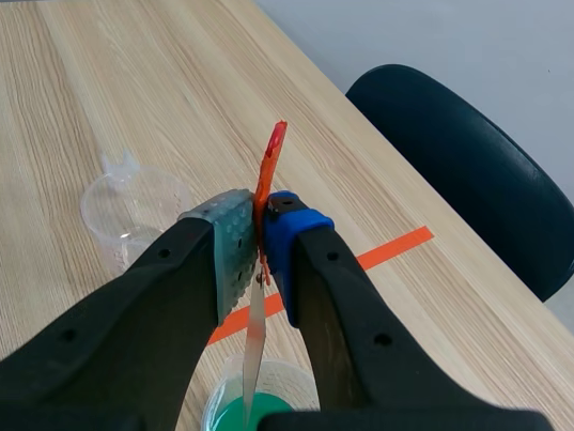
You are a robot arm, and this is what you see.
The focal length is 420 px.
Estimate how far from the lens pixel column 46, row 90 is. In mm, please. approximately 569 mm
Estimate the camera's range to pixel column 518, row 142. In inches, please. approximately 43.0 in
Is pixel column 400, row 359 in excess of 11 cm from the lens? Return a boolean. false
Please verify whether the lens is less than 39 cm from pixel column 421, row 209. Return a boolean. false
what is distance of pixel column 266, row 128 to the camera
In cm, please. approximately 60.6 cm
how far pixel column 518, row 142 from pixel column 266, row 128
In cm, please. approximately 81.8 cm
